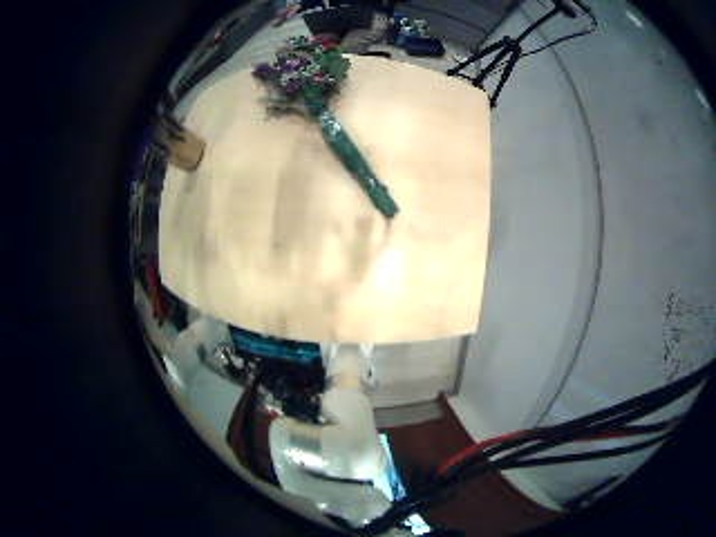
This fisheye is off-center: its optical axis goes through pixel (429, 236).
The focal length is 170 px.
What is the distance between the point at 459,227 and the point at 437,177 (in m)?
0.132

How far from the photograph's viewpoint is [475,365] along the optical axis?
104.1 centimetres

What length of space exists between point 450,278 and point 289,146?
49.2 cm

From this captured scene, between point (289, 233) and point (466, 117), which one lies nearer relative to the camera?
point (289, 233)

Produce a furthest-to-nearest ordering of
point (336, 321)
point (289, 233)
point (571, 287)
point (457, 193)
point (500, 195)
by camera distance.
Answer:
point (500, 195) > point (571, 287) > point (457, 193) > point (336, 321) > point (289, 233)

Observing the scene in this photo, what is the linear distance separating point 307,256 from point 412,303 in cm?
25.2

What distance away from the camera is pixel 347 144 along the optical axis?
0.879 ft

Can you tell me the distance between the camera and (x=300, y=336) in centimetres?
28.2

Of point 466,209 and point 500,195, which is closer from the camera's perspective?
point 466,209

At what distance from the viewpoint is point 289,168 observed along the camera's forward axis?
27.6 cm

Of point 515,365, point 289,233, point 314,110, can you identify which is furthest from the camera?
point 515,365

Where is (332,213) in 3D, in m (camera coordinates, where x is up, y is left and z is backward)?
(0.047, 0.200, -0.313)

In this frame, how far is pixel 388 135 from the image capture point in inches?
13.69

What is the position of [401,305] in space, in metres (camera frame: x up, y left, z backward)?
(-0.158, 0.065, -0.364)

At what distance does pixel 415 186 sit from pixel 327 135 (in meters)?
0.211

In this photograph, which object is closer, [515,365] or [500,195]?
[515,365]

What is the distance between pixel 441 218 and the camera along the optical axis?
396mm

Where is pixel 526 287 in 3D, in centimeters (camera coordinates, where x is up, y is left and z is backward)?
(-27.1, -51.3, -79.2)

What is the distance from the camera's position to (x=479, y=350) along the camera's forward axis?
1039mm

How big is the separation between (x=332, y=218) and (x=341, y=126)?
182mm

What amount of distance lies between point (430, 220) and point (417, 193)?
0.069m

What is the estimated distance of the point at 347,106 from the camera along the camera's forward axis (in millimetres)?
311

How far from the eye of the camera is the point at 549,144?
685mm
